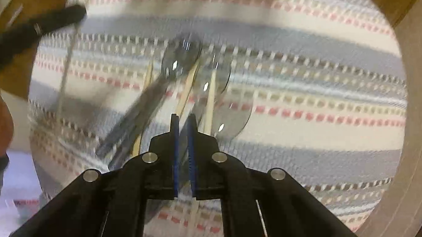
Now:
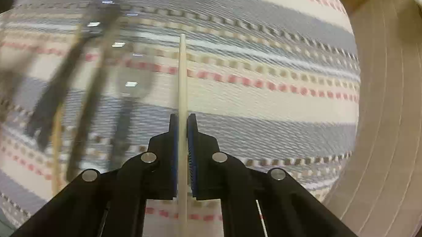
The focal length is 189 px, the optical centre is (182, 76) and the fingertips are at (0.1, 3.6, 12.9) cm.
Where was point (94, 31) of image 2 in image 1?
[177, 71]
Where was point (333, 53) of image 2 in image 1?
[384, 82]
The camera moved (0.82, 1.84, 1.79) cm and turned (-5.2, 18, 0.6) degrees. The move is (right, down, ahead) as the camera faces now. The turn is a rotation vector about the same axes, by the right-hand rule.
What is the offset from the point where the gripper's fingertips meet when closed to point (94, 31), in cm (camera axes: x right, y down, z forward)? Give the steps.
In image 1: (177, 71)
Lens distortion: too large to triangulate
Depth by eye: about 16.3 cm
Right of the camera: about -8.4 cm
Down from the camera: about -4.4 cm
Offset = (right, down, depth) - fingertips = (-8.4, -4.4, 16.3) - (0.1, 3.6, 12.9) = (-8.5, -8.0, 3.4) cm
Between the fingers? no
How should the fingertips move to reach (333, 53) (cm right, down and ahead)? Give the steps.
In image 1: (384, 82)
Lens distortion: too large to triangulate
Depth by eye: about 16.6 cm
Right of the camera: about 17.5 cm
Down from the camera: about -2.6 cm
Offset = (right, down, depth) - fingertips = (17.5, -2.6, 16.6) - (0.1, 3.6, 12.9) = (17.4, -6.2, 3.7) cm
Between the fingers? no
